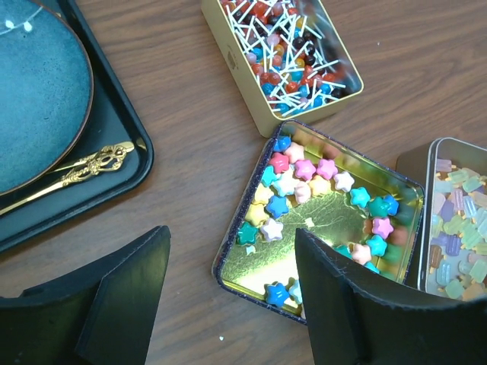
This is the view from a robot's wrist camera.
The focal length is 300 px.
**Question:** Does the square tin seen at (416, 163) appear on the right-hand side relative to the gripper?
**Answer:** Yes.

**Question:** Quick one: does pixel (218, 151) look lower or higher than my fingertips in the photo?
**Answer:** Higher.

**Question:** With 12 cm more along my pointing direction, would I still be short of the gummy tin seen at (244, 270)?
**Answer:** No.

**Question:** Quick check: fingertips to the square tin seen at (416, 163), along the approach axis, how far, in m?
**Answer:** 0.160 m.

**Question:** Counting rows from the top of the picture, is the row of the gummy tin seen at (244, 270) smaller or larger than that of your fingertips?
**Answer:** Larger.

